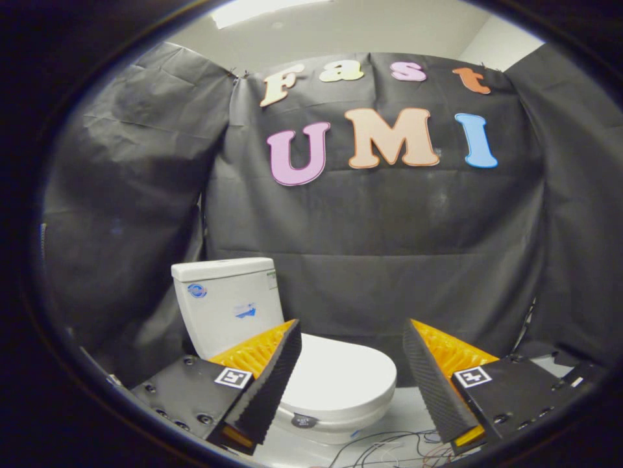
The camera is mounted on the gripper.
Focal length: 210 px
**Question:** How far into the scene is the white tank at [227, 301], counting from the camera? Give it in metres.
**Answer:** approx. 0.609 m

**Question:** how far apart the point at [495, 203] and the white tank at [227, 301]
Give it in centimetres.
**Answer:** approx. 103.5 cm

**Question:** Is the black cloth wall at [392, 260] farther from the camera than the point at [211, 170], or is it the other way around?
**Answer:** the point at [211, 170]

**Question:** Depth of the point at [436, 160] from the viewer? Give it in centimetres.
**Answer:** approx. 64.2 cm

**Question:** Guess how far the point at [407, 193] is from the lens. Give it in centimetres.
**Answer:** approx. 70.4 cm

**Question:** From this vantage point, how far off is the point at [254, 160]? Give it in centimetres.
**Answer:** approx. 95.6 cm

